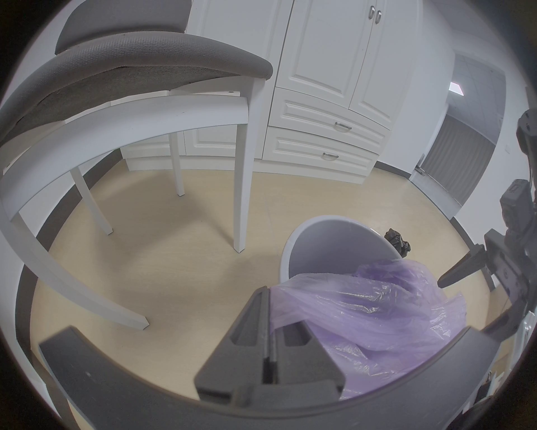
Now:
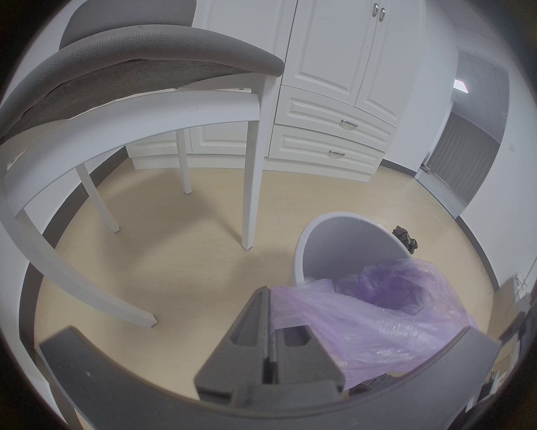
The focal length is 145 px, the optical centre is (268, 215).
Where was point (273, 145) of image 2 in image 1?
[266, 148]
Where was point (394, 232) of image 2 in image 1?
[387, 235]
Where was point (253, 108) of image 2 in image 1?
[242, 111]
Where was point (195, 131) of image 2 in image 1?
[189, 133]
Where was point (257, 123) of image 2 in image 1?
[245, 126]
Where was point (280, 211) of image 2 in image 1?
[273, 213]
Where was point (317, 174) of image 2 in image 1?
[310, 176]
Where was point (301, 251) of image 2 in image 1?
[288, 255]
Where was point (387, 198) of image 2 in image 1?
[381, 200]
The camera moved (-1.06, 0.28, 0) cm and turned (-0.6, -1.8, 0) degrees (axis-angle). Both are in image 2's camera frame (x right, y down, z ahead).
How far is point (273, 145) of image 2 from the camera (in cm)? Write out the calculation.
In image 1: (266, 148)
Lens distortion: small
Without the rotation = (266, 148) rotated by (0.6, 1.8, 0) degrees = (271, 146)
Shift in x = 271 − 273 = -2 px, too small to triangulate
Depth ≈ 70.6 cm
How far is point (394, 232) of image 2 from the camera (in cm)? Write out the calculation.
In image 1: (387, 235)
Lens distortion: too large to triangulate
Depth ≈ 38.6 cm
